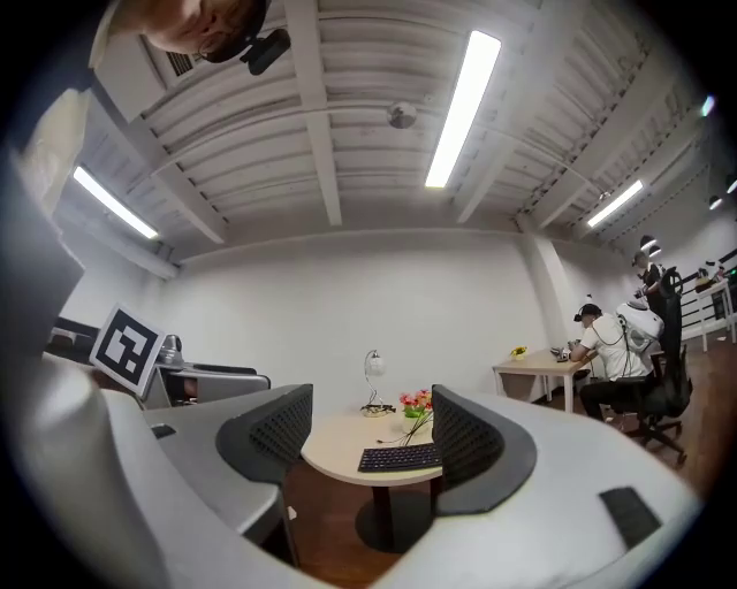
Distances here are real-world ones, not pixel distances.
The spot at pixel <249, 159> and the spot at pixel <434, 229> sit about 2.3 m from each other.
The camera is separated from the spot at pixel <405, 360> by 1.7 m.
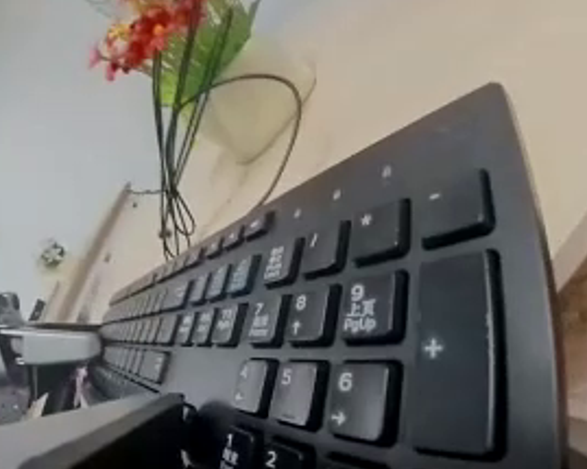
The spot at pixel <62, 160> and the spot at pixel <27, 110> sit about 0.4 m from each other.
The camera is separated from the spot at pixel <267, 160> by 0.3 m.
